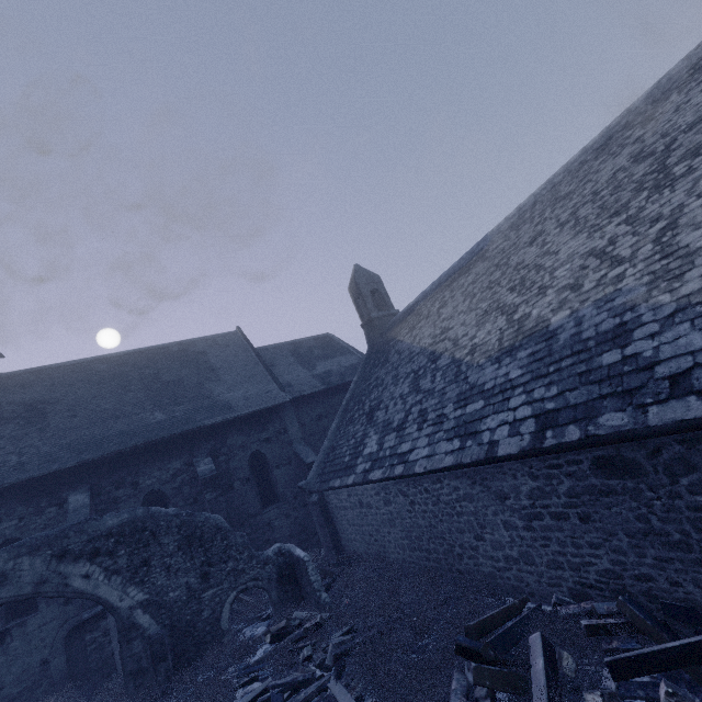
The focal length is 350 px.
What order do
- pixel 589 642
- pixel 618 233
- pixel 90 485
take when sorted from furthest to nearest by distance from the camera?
pixel 90 485, pixel 618 233, pixel 589 642

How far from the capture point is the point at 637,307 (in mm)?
5387

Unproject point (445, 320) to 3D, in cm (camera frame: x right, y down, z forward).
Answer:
(320, -102, 1185)

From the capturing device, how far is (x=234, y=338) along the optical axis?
22.1 metres

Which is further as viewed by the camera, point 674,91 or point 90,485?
point 90,485

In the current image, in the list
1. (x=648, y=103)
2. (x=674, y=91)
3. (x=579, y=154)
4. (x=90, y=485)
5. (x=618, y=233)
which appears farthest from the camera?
(x=90, y=485)

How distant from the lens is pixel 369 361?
1800 centimetres

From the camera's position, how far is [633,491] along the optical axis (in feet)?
15.6

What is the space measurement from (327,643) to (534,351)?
7756 mm

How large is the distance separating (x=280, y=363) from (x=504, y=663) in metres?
17.8

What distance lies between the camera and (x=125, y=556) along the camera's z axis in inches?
380

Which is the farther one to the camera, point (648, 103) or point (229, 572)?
point (229, 572)

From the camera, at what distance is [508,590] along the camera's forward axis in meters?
7.03

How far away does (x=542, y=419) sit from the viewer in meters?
5.87

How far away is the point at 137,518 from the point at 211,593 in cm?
301

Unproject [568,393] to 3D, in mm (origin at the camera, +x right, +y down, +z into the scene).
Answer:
(3523, 683, 5680)

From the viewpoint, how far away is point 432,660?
5.70 m

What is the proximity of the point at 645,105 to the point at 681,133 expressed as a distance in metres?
2.50

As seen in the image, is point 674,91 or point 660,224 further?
point 674,91

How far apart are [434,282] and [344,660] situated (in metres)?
13.1

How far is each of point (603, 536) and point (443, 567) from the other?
14.8ft

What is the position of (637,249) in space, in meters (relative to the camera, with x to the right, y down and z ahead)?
(4.91, -1.74, 6.01)

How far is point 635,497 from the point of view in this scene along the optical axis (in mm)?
4758
